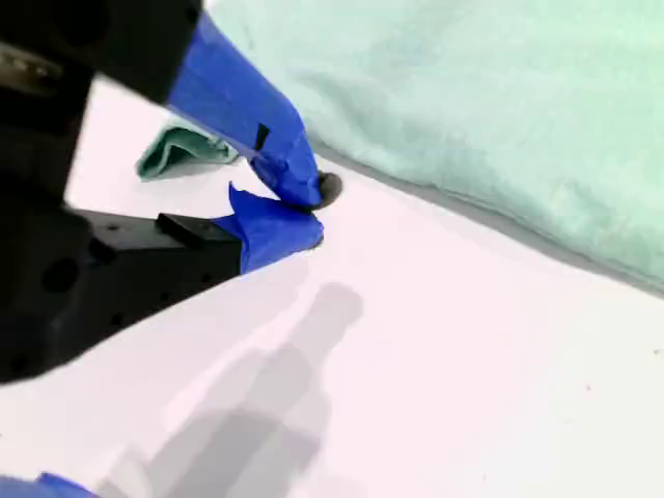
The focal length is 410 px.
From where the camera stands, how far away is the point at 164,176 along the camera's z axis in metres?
0.208

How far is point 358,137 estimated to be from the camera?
0.176 m

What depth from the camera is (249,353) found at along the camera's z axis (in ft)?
0.482

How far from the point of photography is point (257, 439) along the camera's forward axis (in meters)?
0.132

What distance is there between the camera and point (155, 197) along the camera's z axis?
0.200 metres
